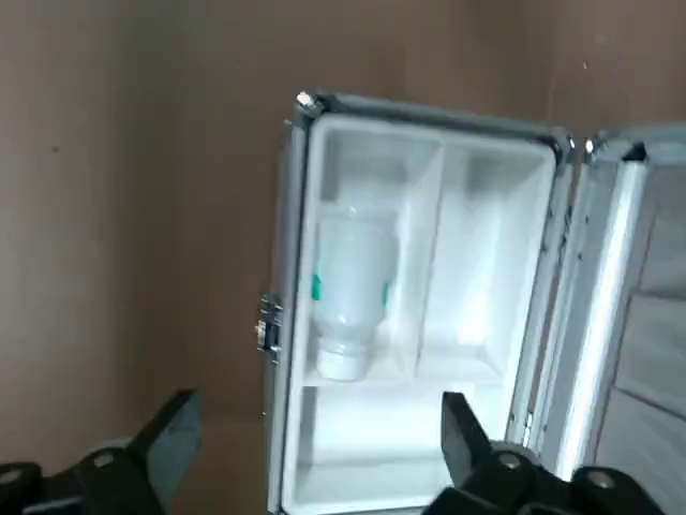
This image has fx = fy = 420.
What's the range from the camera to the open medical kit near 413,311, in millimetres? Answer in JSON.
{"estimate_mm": 257}
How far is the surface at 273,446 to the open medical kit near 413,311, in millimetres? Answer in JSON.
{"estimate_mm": 113}
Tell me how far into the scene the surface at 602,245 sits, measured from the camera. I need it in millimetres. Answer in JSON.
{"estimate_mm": 243}
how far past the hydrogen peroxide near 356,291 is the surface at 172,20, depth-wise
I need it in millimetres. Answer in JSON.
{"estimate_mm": 63}
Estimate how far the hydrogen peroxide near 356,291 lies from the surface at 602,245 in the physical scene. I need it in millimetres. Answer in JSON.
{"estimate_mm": 150}
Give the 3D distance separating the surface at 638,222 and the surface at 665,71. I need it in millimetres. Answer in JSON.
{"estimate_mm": 236}
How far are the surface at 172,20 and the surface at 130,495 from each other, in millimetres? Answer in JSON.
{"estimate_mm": 304}
